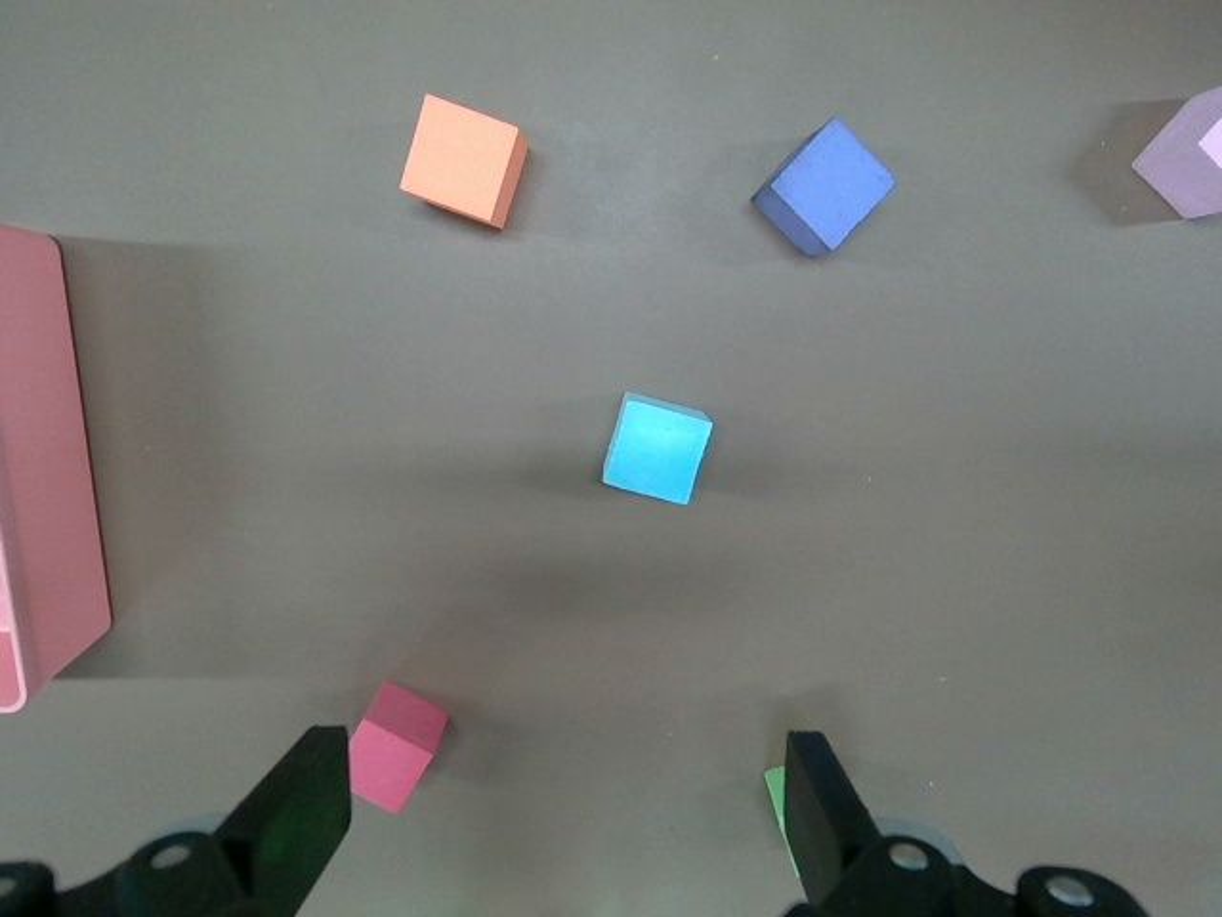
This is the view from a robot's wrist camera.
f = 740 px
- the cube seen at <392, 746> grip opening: 2.2 in
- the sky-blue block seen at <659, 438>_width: 2.4 in
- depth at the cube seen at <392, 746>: 21.6 in
